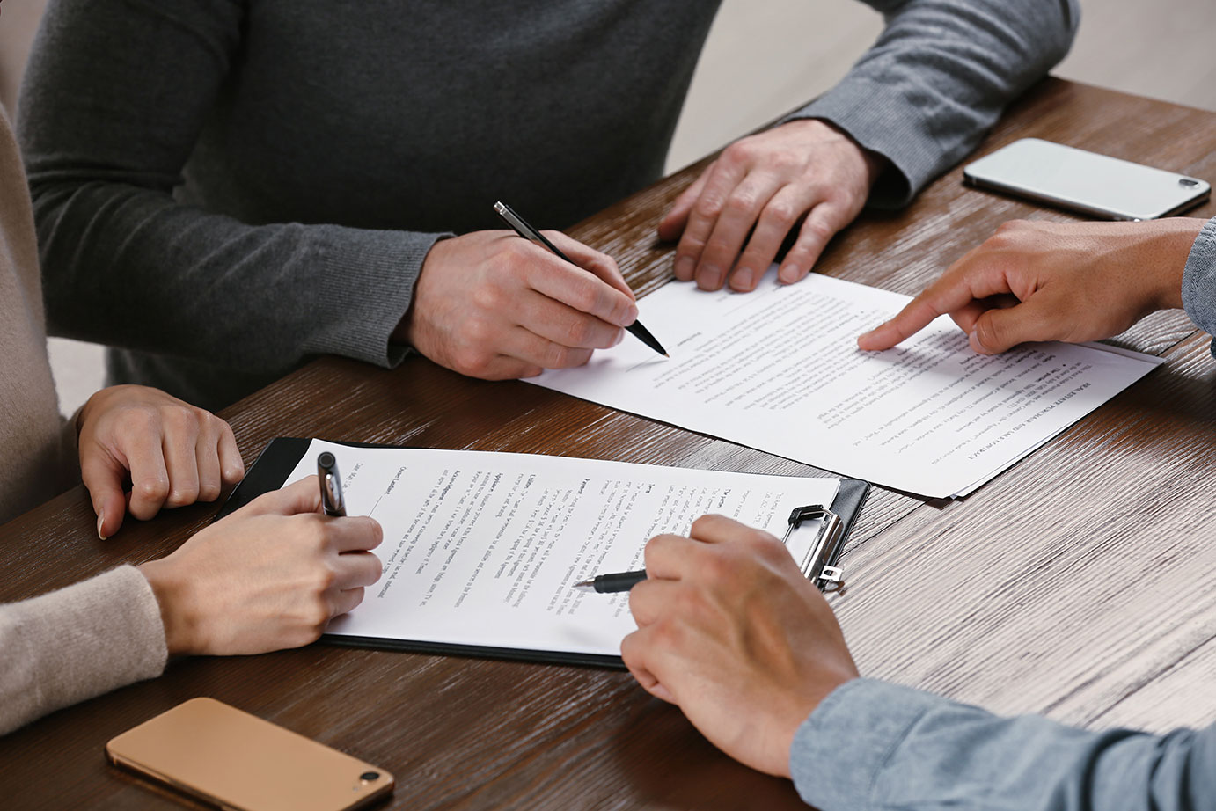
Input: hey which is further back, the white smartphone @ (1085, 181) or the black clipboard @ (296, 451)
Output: The white smartphone.
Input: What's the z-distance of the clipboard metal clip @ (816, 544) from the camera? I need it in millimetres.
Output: Roughly 801 mm.
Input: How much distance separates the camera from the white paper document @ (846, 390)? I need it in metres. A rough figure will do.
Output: Roughly 0.93 m.
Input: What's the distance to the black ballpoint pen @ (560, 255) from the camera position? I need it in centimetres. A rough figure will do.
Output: Roughly 98 cm.
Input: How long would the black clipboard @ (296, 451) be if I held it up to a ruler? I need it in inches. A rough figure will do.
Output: Roughly 12 in.
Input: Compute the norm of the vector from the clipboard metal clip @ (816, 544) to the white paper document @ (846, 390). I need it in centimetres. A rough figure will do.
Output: Roughly 14 cm.
